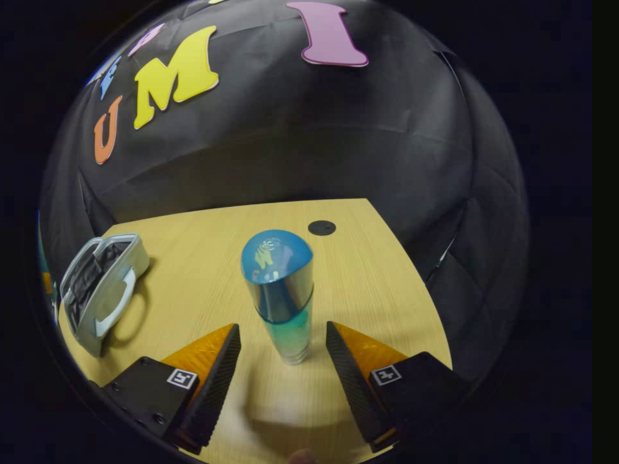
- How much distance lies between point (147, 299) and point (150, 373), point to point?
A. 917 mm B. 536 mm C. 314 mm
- C
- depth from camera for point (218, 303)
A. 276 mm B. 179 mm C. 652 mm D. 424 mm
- A
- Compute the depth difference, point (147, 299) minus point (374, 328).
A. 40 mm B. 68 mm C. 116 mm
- A
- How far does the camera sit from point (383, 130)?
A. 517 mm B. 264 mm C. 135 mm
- A
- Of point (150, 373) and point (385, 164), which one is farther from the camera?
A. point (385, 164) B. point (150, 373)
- A
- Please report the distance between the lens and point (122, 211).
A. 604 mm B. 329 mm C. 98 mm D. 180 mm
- A
